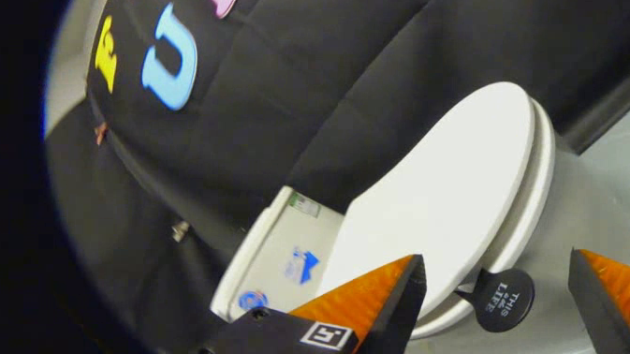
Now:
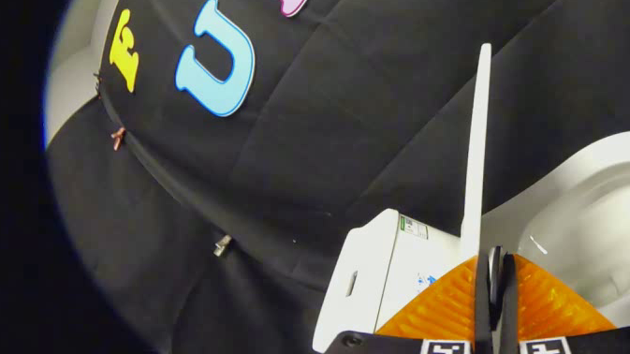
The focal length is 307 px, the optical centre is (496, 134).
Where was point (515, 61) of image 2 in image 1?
[416, 41]
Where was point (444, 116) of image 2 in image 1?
[350, 100]
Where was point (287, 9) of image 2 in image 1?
[220, 12]
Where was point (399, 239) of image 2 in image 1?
[284, 214]
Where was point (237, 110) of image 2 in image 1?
[185, 103]
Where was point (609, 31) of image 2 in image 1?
[513, 5]
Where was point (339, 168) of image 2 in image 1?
[266, 154]
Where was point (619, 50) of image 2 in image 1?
[527, 24]
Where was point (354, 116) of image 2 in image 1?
[273, 104]
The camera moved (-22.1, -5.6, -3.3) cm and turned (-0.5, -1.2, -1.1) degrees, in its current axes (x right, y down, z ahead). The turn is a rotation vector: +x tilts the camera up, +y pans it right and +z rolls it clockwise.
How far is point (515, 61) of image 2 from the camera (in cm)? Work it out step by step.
In image 1: (416, 41)
Lens distortion: too large to triangulate
Depth by eye ≈ 69.2 cm
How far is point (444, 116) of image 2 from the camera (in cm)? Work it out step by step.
In image 1: (350, 100)
Lens distortion: too large to triangulate
Depth by eye ≈ 72.6 cm
